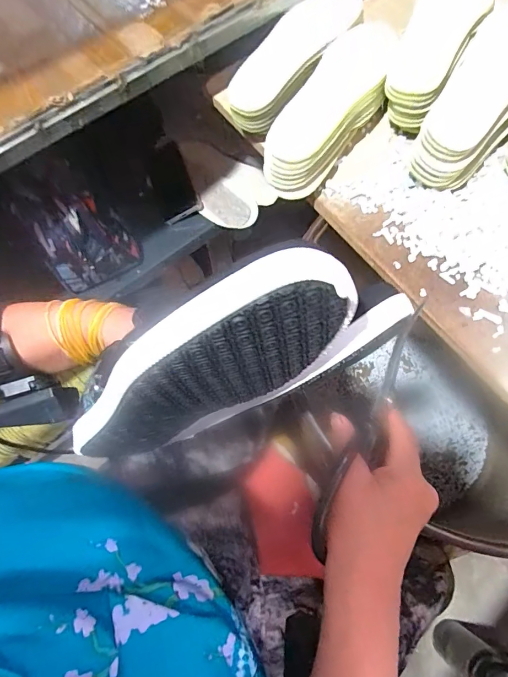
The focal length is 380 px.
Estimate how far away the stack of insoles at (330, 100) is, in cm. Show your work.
Opposite edges: (391, 27), (269, 184)
Actual size ≈ 24.8 cm
Size in the image = √((391 - 269)² + (184 - 27)²) = 199 px
Distance = focal length · actual size / size in the image = 380 · 24.8 / 199 = 47.4 cm
